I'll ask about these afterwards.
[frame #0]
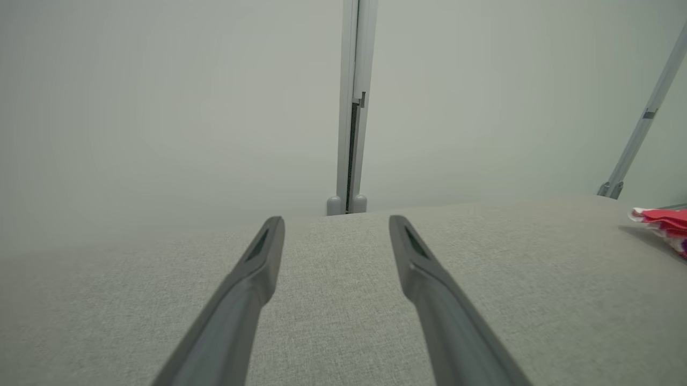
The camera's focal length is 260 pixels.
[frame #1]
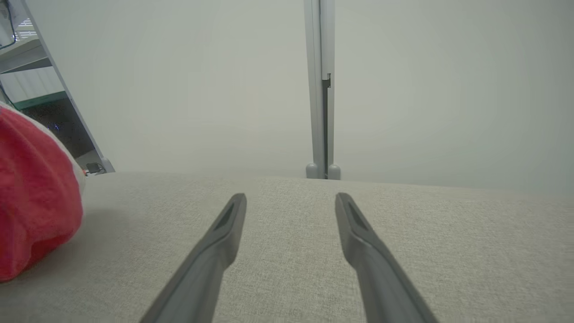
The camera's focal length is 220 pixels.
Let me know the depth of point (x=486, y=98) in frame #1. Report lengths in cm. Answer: about 49.4 cm
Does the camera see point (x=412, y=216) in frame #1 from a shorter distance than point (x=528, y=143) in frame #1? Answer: yes
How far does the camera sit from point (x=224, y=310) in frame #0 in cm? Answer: about 6.3 cm
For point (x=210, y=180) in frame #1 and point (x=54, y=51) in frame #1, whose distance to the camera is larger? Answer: point (x=54, y=51) in frame #1
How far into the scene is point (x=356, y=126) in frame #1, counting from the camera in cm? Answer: about 62.1 cm
